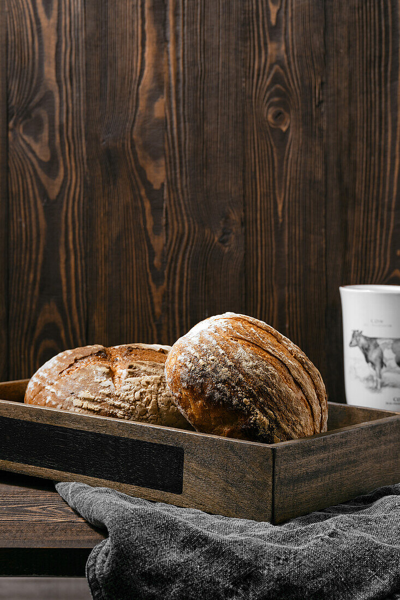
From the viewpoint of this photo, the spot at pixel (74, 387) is 3.6 feet away.
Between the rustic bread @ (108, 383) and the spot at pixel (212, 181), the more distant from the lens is the spot at pixel (212, 181).
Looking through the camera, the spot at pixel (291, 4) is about 4.7 feet away.
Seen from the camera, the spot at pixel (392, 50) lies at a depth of 4.7 feet.
